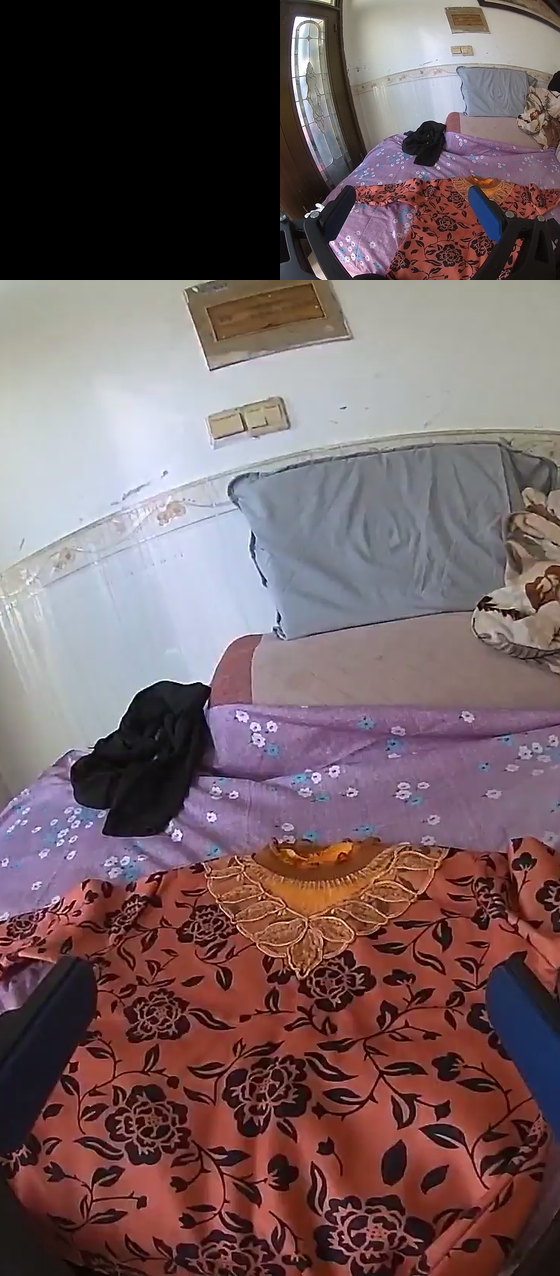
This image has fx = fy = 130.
How far is it from the black garment at (424, 144) over to the bare sheet at (476, 155) (millimetres)?
323 mm
Calculate the distance from the point at (456, 232) to the point at (327, 233). (Unit: millimetres)
388 mm
Does the point at (422, 208) lie farther from the camera than the bare sheet at (476, 155)? (Y/N)
N
Guess how far the black garment at (424, 144) is from the lens. (Unit: millimetres)
780 mm
Where along the depth axis is the point at (351, 248), counting from the camera (millimetres)?
270 mm
I need to know which is nearer the camera, the point at (456, 232) or the point at (469, 97).
The point at (456, 232)
